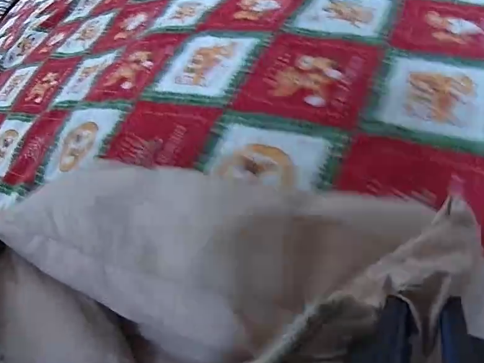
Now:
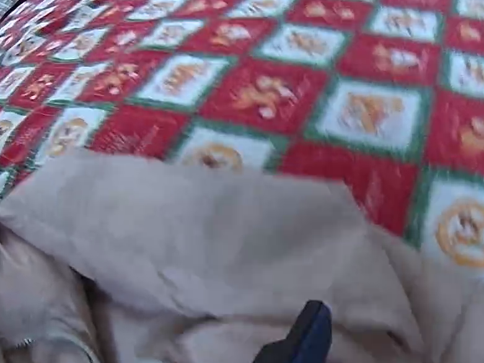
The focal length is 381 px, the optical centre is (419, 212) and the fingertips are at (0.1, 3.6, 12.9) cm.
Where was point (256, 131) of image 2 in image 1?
[305, 124]
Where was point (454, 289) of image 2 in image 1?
out of view
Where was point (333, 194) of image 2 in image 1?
[437, 219]
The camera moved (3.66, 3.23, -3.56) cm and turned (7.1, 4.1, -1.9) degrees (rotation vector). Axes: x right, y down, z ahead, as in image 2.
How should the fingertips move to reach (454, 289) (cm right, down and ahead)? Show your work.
In image 1: out of view, so can't triangulate
Estimated depth ≈ 19.0 cm
Right of the camera = (x - centre x) × depth / focal length = (454 - 419) × 19.0 / 381 = 1.7 cm
Down from the camera = (y - centre y) × depth / focal length = (289 - 212) × 19.0 / 381 = 3.8 cm
From the fingertips = (right, down, depth) - fingertips = (1.7, 3.8, 19.0) - (0.1, 3.6, 12.9) = (1.6, 0.2, 6.1) cm
Between the fingers? no
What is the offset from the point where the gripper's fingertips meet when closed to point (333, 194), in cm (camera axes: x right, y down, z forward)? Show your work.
In image 1: (437, 219)
Lens distortion: small
Corrected for the turn = (437, 219) rotated by (-7.1, -4.1, 1.9) degrees = (409, 267)
Disparity in x = 409 - 333 = 76 px
Pixels from centre = 409 - 419 = -10 px
Depth = (focal length × move right - pixels from centre × move ahead) / disparity = (381 × 3.66 - (-10) × (-3.56)) / 76 = (1394.46 - 35.6) / 76 = 1358.86 / 76 = 17.9 cm
Right of the camera = (x - centre x) × depth / focal length = (333 - 419) × 17.9 / 381 = -4.0 cm
Down from the camera = (y - centre y) × depth / focal length = (194 - 212) × 17.9 / 381 = -0.8 cm
From the fingertips = (right, down, depth) - fingertips = (-4.0, -0.8, 17.9) - (0.1, 3.6, 12.9) = (-4.1, -4.4, 5.0) cm
Between the fingers? no
